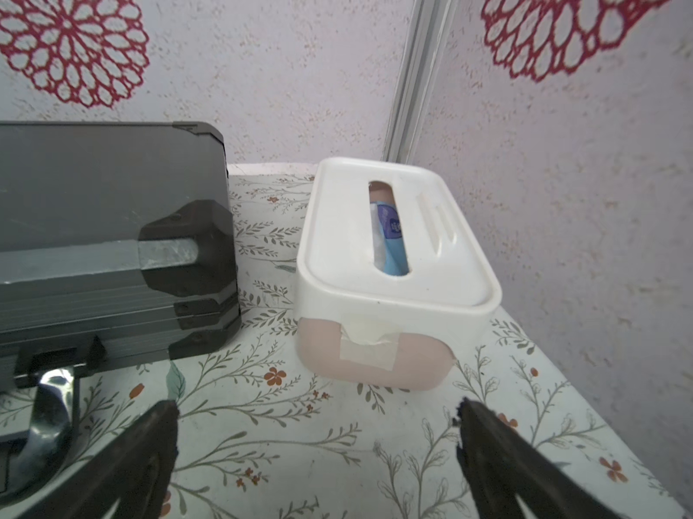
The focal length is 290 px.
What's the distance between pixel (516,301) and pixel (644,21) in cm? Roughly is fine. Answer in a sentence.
It's about 25 cm.
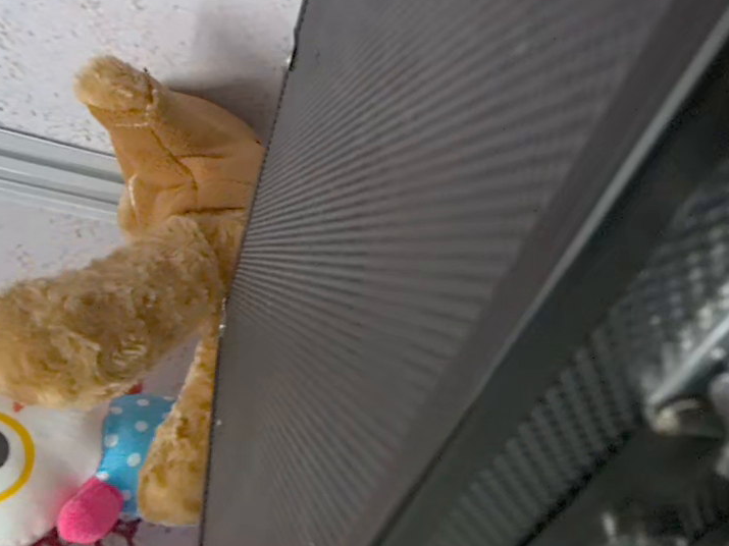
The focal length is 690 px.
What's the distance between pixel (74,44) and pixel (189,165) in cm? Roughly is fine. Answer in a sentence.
It's about 15 cm.
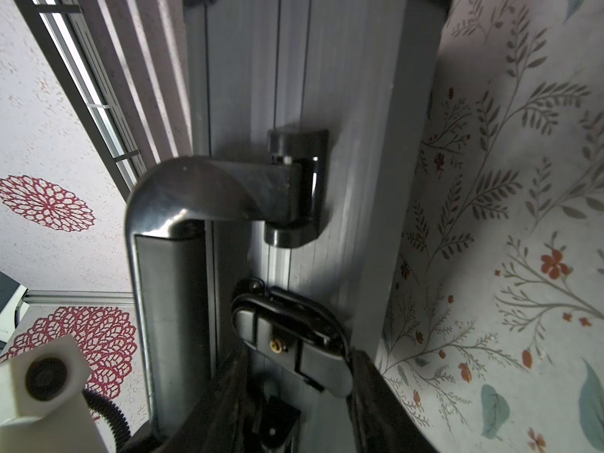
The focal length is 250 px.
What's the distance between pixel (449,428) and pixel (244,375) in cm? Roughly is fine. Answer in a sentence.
It's about 20 cm.
